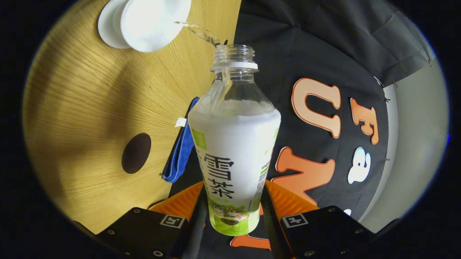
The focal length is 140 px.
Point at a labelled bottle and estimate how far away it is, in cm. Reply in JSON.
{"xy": [234, 117], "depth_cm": 6.6}
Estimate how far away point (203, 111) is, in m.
0.07
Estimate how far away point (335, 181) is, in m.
0.46
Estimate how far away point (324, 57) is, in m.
0.57
